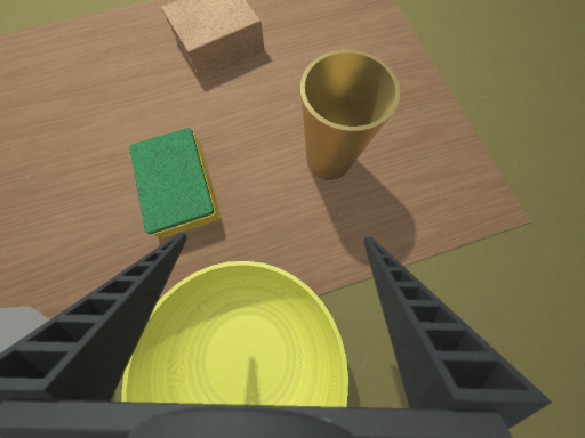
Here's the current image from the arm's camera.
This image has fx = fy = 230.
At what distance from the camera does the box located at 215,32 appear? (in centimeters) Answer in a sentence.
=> The estimated depth of the box located at 215,32 from the camera is 24.6 centimetres.
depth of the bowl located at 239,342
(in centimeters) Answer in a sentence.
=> The bowl located at 239,342 has a depth from the camera of 19.5 centimetres.
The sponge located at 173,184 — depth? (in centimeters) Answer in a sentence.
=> From where the picture was taken, the sponge located at 173,184 is about 20.9 centimetres away.
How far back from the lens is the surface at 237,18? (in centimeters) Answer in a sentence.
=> From the viewpoint of this photo, the surface at 237,18 is 25.1 centimetres away.
